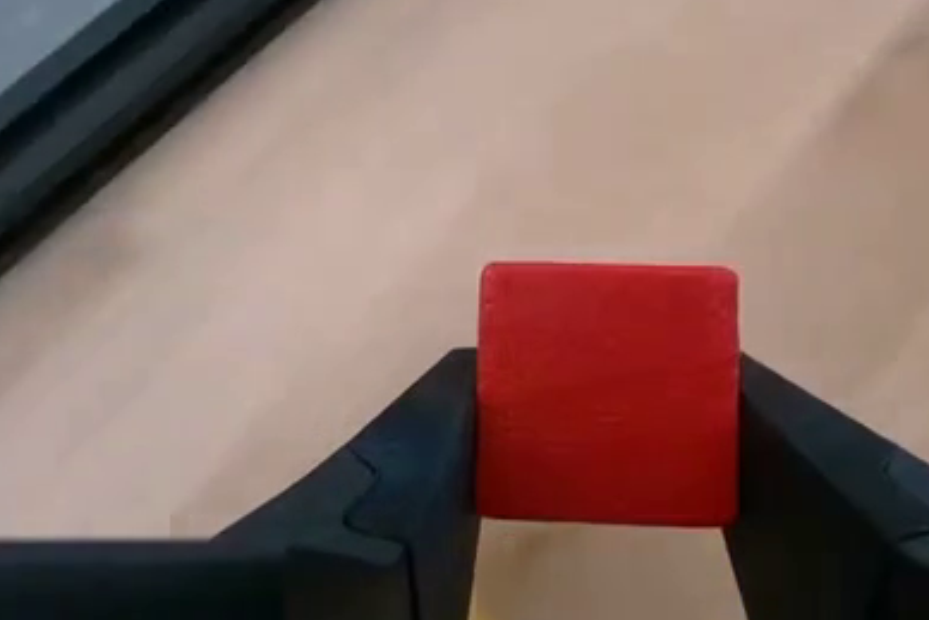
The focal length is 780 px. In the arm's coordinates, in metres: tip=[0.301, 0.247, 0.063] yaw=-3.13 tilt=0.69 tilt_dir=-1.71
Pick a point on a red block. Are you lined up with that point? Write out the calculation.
Red block: pixel (609, 393)
Going straight down, the gripper lands at: (592, 399)
Offset right in the picture ≈ -0.004 m
Offset up in the picture ≈ -0.004 m
Picture right, in the arm's axes = (cos(yaw), sin(yaw)) = (cos(-3.13), sin(-3.13)) = (-1.000, -0.012)
Picture up, in the arm's axes = (-sin(yaw), cos(yaw)) = (0.012, -1.000)
Move = offset right * picture right + offset up * picture up = -0.004 * (-1.000, -0.012) + (-0.004) * (0.012, -1.000) = (0.004, 0.004) m
New position = tip + move = (0.301, 0.247) + (0.004, 0.004) = (0.305, 0.251) m
Length of the move = sqrt(0.004^2 + 0.004^2) = 0.006 m
Lined up (within 0.02 m)? 0.006 < 0.02, so yes
